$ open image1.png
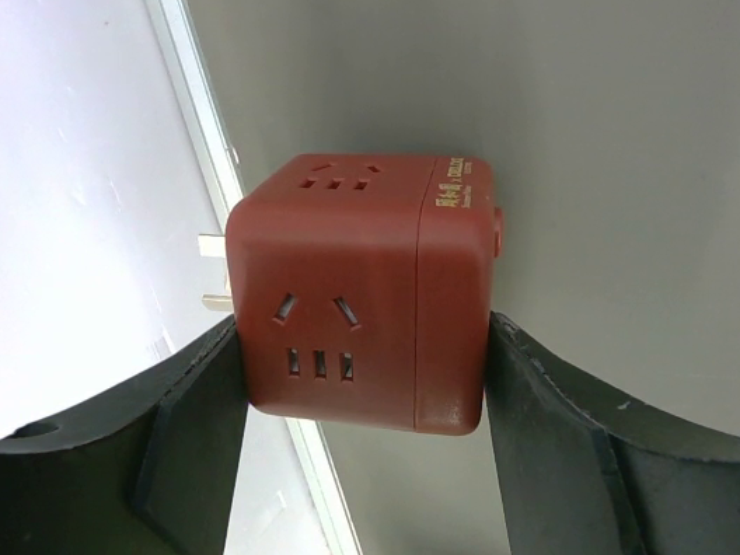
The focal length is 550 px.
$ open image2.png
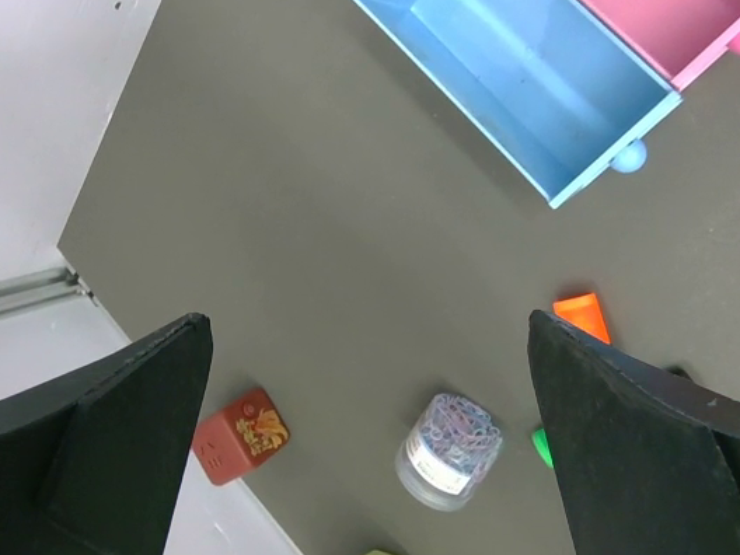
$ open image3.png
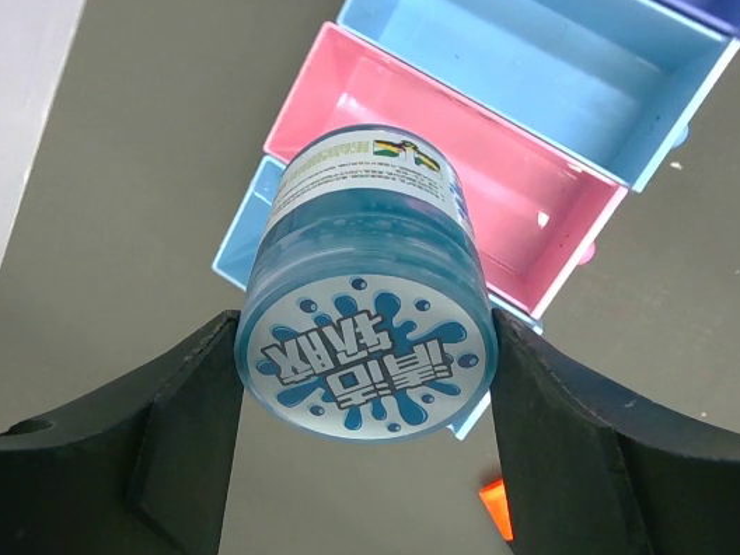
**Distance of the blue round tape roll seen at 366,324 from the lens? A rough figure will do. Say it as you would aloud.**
five inches

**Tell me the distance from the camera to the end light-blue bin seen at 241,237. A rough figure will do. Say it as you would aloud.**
twelve inches

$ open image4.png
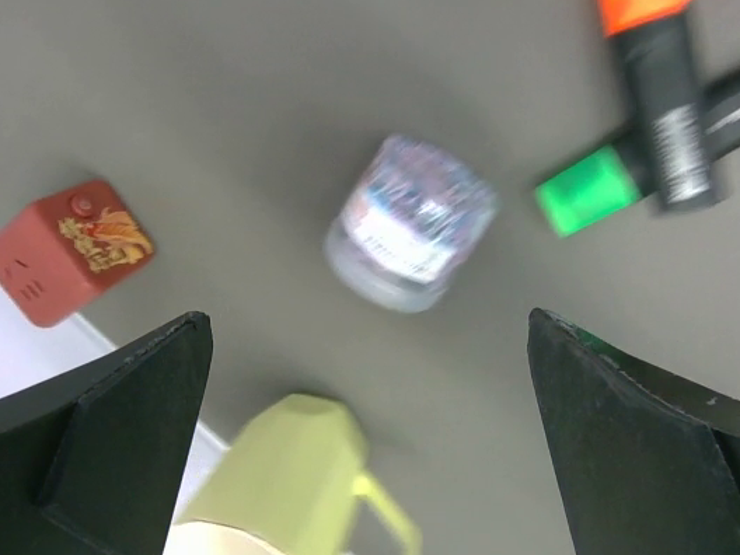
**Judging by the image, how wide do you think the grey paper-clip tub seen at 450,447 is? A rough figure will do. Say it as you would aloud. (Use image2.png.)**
two inches

